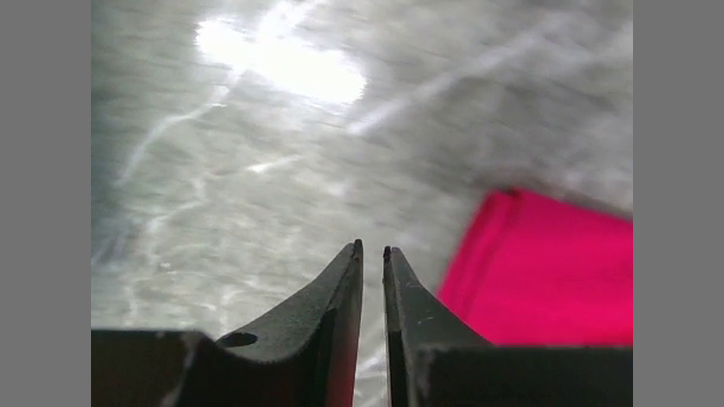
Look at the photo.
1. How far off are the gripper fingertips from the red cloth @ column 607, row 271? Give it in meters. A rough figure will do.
0.11m
